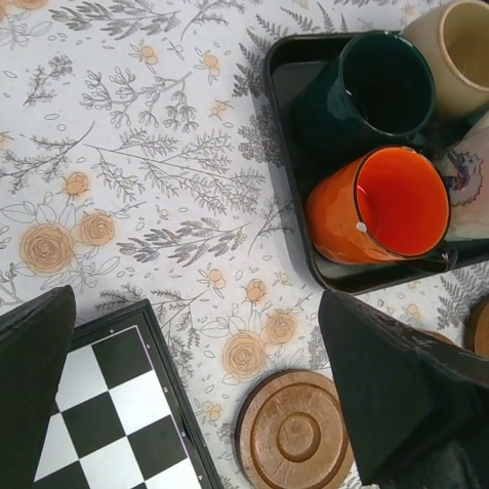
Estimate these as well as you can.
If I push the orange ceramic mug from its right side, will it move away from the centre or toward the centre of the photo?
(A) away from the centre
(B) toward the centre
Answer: (B)
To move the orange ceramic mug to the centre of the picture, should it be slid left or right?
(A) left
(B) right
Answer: (A)
